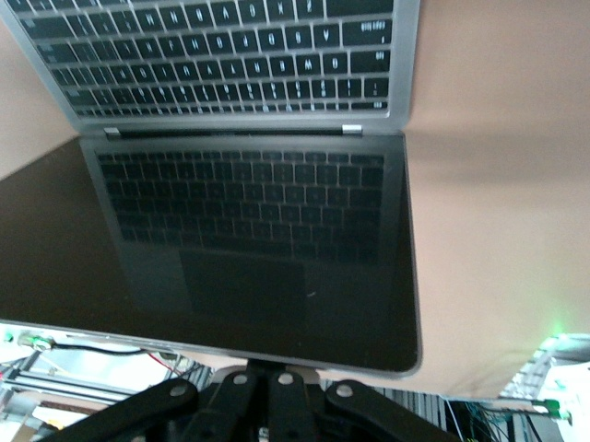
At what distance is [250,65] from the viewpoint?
258mm

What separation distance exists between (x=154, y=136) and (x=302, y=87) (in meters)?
0.15

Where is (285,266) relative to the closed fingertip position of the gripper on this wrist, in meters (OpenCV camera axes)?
(0.005, -0.038, 0.009)

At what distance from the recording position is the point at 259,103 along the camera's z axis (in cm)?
27.9

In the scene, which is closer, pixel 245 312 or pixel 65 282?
pixel 245 312

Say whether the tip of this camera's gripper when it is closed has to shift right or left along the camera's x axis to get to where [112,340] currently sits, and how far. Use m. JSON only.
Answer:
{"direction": "left", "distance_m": 0.066}

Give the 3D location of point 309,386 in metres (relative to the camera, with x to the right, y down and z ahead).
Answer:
(0.004, 0.056, 0.122)

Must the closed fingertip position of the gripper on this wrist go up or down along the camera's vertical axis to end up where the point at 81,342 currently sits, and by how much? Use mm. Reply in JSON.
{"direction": "down", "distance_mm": 185}

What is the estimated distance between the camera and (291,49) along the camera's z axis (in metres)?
0.24

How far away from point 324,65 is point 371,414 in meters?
0.22

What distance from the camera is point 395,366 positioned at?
0.416 feet

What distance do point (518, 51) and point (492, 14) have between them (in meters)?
0.03

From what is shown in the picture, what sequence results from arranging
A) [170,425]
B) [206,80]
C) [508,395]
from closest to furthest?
1. [170,425]
2. [206,80]
3. [508,395]

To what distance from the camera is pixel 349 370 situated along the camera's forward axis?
12.9 centimetres

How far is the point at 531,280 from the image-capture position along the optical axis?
0.38 meters

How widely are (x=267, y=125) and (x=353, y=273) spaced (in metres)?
0.17

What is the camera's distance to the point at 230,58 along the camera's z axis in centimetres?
25.6

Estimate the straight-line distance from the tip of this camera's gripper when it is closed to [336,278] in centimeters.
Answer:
4.4

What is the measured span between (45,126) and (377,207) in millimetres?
334

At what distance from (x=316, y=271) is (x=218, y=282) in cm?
4.7

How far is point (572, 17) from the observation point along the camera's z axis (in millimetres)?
210

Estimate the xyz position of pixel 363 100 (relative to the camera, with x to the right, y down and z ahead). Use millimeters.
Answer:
(49, -90, 262)

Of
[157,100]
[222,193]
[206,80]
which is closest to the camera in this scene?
[222,193]

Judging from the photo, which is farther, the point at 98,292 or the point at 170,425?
the point at 98,292

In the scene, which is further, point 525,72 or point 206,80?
point 206,80

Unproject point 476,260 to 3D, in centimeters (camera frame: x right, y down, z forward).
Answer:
(18.8, 4.0, 37.3)

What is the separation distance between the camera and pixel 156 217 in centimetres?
21.3
